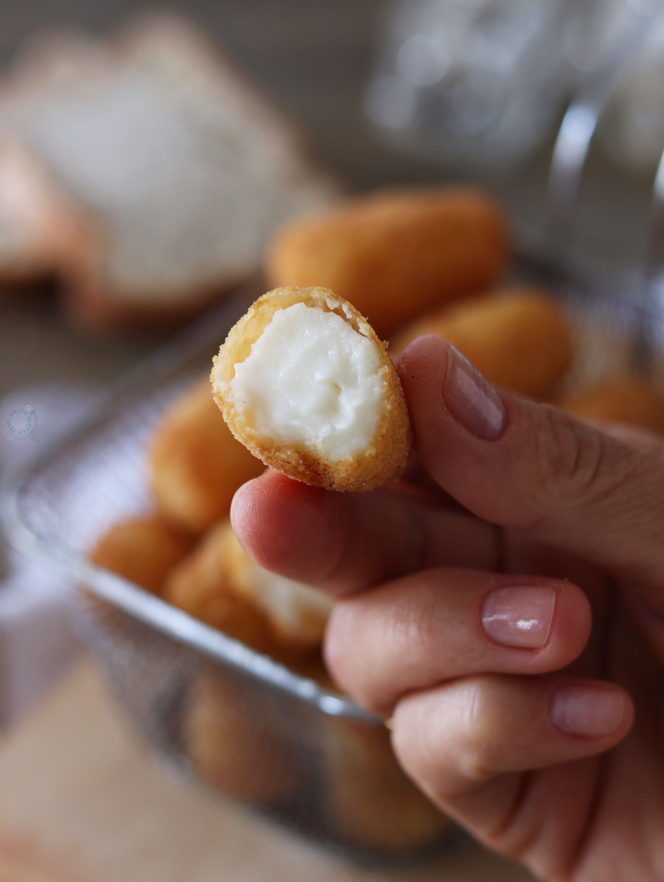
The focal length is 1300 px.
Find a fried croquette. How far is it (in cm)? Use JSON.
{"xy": [396, 251], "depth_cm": 25.5}
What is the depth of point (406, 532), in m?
0.176
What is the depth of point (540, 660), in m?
0.145
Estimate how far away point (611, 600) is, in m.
0.193
